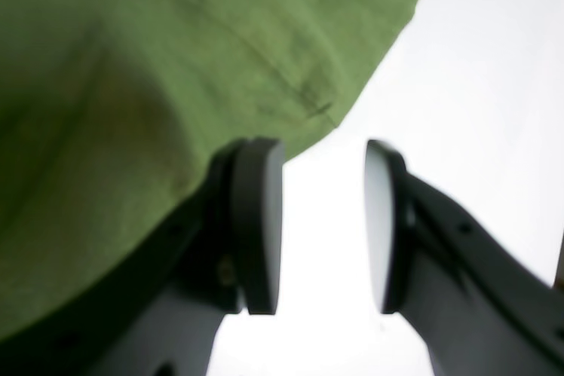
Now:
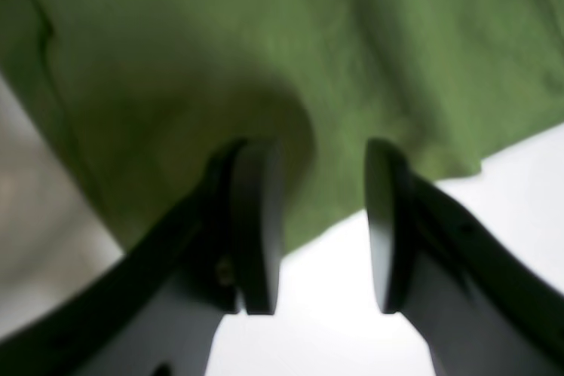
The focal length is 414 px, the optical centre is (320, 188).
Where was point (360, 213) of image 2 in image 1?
hidden
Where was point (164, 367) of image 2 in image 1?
on the gripper
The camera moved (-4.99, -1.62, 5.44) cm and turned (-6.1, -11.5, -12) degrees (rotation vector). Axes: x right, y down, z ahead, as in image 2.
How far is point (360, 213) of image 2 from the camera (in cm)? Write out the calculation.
In image 1: hidden, so can't triangulate
Depth by eye ≈ 14.5 cm
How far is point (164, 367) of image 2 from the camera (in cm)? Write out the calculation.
In image 1: it moves with the camera, so can't triangulate
Depth by eye ≈ 7.1 cm
